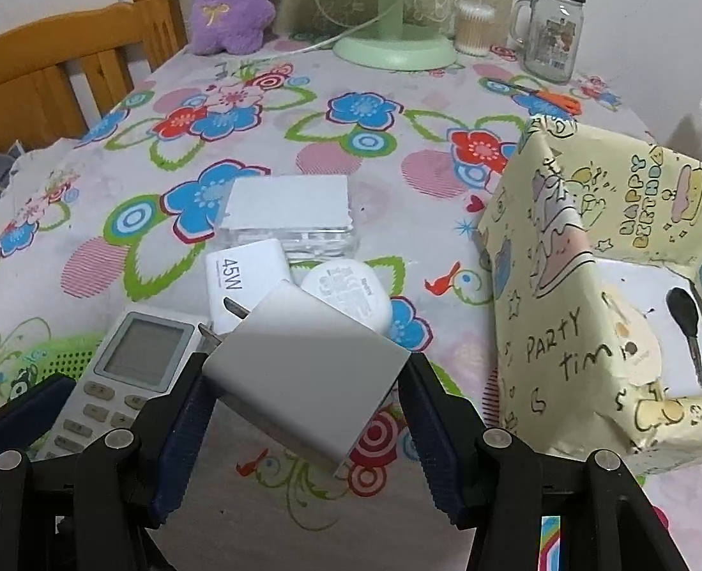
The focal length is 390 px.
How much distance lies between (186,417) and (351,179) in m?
0.239

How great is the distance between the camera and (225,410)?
0.599ft

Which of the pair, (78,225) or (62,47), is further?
(62,47)

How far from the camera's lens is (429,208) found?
27.6cm

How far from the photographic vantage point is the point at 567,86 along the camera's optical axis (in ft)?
1.484

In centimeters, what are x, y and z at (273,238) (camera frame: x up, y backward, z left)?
(2.6, -22.0, 4.4)

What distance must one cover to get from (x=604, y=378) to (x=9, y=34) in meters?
1.016

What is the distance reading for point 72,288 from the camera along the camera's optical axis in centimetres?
22.4

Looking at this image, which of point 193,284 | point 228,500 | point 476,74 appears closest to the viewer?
point 228,500

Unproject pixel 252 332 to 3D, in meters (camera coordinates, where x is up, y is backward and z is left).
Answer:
(-0.013, -0.108, 0.027)

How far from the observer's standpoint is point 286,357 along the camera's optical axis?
104mm

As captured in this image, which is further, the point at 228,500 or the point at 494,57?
the point at 494,57

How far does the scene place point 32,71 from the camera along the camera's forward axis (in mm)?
537

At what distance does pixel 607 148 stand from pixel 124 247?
0.318 metres

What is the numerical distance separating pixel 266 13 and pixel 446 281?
0.481m

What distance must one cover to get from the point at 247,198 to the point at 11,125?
92.4 centimetres

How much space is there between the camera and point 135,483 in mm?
65

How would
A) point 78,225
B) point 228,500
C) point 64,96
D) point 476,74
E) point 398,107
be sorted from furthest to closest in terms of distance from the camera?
point 64,96 > point 476,74 > point 398,107 > point 78,225 > point 228,500

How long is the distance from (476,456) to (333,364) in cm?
4.5

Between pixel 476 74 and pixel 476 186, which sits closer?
pixel 476 186

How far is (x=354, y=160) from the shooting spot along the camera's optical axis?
308mm

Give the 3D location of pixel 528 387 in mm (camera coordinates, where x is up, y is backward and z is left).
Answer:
(-40, -139, -70)

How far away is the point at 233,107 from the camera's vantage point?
0.377 metres
